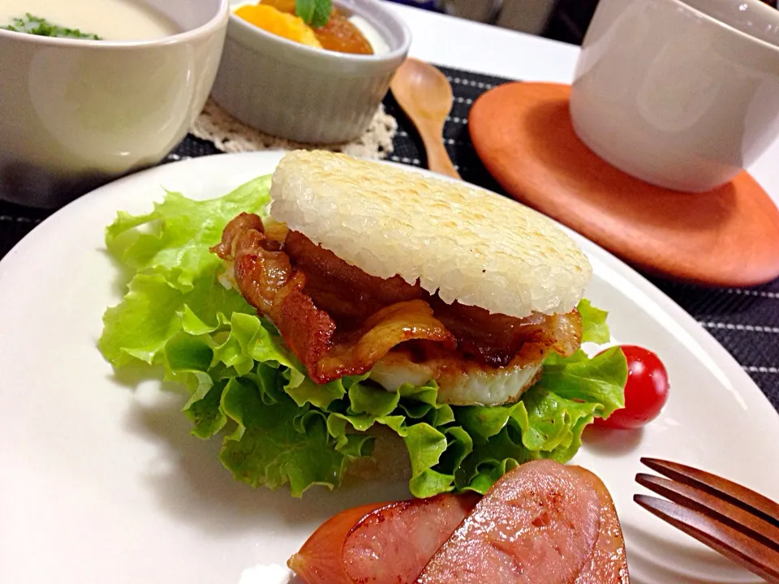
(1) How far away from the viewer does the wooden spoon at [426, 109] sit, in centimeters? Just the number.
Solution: 46.0
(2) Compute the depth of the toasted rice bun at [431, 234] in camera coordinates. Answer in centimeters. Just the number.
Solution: 26.6
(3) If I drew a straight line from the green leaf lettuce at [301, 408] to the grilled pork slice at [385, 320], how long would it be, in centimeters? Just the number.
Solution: 3.6
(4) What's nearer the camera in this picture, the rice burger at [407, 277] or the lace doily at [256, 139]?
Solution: rice burger
